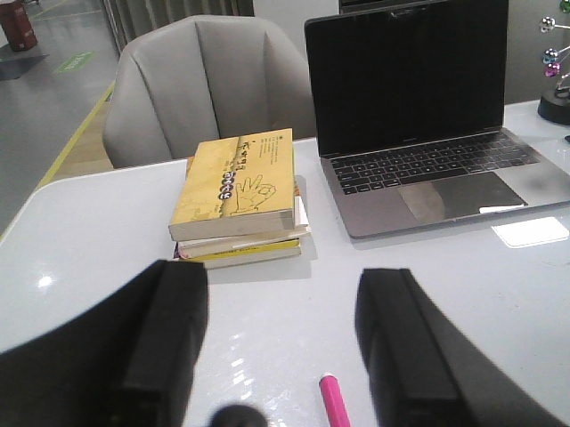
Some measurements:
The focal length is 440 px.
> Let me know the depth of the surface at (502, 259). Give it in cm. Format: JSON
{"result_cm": 47.6}
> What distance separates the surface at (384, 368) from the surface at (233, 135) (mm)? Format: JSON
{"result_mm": 995}
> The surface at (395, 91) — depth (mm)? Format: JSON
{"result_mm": 667}
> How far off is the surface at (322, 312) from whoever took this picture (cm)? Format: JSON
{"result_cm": 44.4}
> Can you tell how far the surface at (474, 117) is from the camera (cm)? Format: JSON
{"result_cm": 69.8}
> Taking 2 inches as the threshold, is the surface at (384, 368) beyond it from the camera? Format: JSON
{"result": true}
